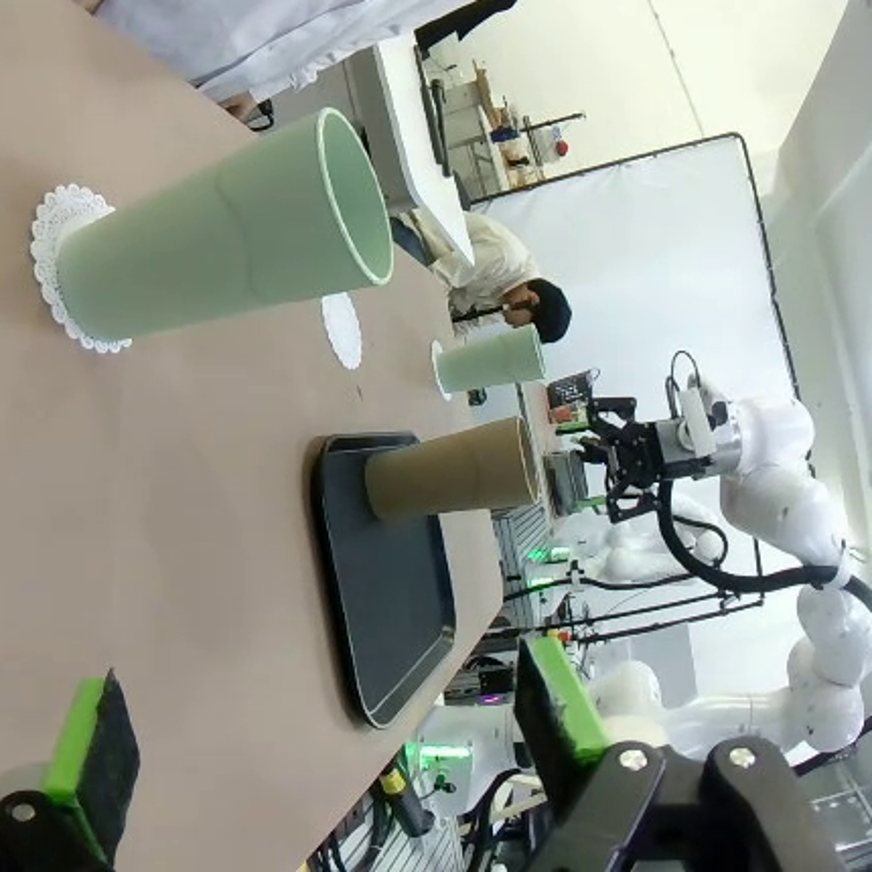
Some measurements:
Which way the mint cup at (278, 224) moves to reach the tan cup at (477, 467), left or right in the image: right.
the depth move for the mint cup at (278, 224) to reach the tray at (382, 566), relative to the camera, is farther
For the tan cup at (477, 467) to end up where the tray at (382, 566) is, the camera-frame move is 3.3 inches to the left, 3.9 inches down and 1.5 inches forward.
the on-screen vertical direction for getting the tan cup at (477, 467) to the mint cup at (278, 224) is up
